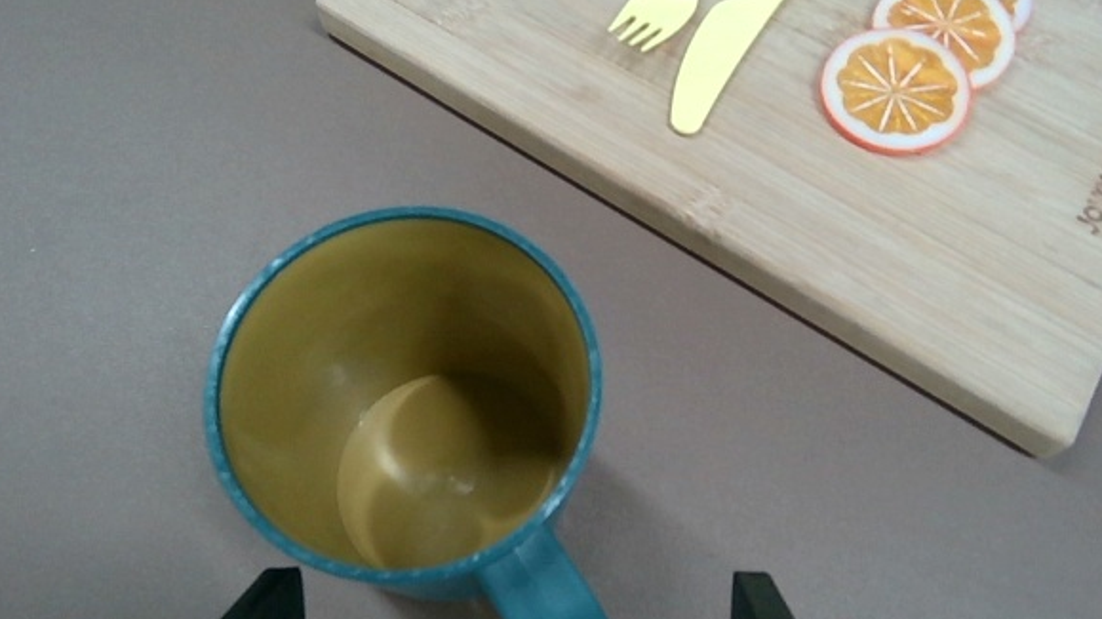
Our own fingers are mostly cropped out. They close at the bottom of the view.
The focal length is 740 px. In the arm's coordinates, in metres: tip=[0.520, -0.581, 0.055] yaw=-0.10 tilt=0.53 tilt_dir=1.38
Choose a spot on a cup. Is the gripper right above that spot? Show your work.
Cup: at (402, 402)
Spot straight below the gripper: (517, 614)
Gap right in the image ≈ -0.039 m
Gap up in the image ≈ 0.072 m
Image right, in the arm's axes = (cos(yaw), sin(yaw)) = (cos(-0.10), sin(-0.10)) = (0.995, -0.100)
Image up, in the arm's axes = (-sin(yaw), cos(yaw)) = (0.100, 0.995)
Move = gap right × image right + gap up × image up = -0.039 × (0.995, -0.100) + 0.072 × (0.100, 0.995) = (-0.032, 0.076) m
Target = tip + move = (0.520, -0.581) + (-0.032, 0.076) = (0.488, -0.505) m
Length of the move = √((-0.032)² + 0.076²) = 0.082 m
Lined up (within 0.02 m)? 0.082 ≥ 0.02, so no
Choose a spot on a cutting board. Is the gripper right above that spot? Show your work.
Cutting board: at (979, 265)
Spot straight below the gripper: (517, 614)
Gap right in the image ≈ 0.164 m
Gap up in the image ≈ 0.119 m
Image right, in the arm's axes = (cos(yaw), sin(yaw)) = (cos(-0.10), sin(-0.10)) = (0.995, -0.100)
Image up, in the arm's axes = (-sin(yaw), cos(yaw)) = (0.100, 0.995)
Move = gap right × image right + gap up × image up = 0.164 × (0.995, -0.100) + 0.119 × (0.100, 0.995) = (0.175, 0.102) m
Target = tip + move = (0.520, -0.581) + (0.175, 0.102) = (0.695, -0.479) m
Length of the move = √(0.175² + 0.102²) = 0.203 m
Lined up (within 0.02 m)? 0.203 ≥ 0.02, so no
